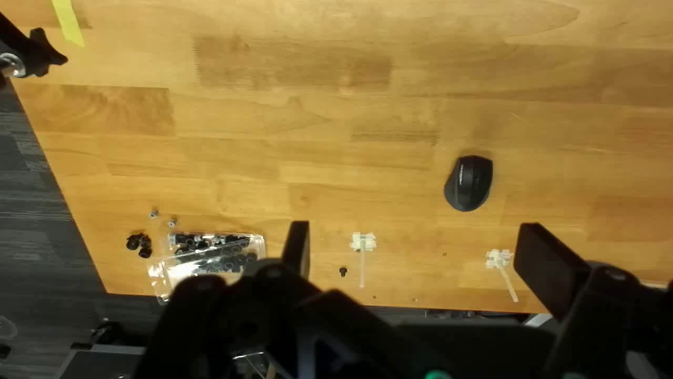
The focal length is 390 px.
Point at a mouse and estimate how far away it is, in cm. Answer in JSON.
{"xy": [470, 178], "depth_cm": 59.7}
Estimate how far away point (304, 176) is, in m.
0.633
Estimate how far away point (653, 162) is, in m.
0.592
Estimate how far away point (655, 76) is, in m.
0.520
